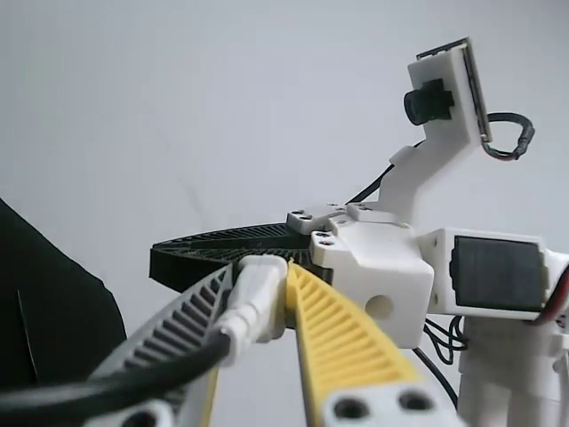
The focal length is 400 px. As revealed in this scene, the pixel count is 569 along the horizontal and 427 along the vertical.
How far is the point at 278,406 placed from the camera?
791 millimetres

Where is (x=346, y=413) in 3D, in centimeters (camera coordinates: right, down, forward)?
(1.3, 3.7, 7.3)

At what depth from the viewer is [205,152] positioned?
2.892 feet

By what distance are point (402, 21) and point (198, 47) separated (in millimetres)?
479

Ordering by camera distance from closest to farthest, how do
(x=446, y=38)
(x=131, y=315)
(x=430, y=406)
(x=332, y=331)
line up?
(x=430, y=406), (x=332, y=331), (x=131, y=315), (x=446, y=38)

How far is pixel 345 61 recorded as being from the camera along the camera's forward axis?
0.932 meters

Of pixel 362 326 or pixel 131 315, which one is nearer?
pixel 362 326

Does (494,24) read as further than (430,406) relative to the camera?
Yes

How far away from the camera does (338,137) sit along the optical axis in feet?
2.976

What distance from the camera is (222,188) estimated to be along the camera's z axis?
0.870 m

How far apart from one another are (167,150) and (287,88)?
0.989 ft

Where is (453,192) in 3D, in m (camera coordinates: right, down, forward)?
(0.418, -0.037, 0.951)

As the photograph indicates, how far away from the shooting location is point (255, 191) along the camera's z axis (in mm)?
874

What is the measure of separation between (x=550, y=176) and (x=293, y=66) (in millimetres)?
670

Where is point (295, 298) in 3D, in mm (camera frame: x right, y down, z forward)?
(6, 26, 119)

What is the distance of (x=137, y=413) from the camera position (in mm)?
70

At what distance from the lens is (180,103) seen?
0.899 meters

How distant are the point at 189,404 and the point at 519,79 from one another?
1137 millimetres

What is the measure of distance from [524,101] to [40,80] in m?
1.122

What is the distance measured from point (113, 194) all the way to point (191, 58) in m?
0.351

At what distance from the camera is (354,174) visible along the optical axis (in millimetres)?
901

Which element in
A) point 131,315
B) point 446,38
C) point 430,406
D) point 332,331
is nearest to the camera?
point 430,406

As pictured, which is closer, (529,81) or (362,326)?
(362,326)
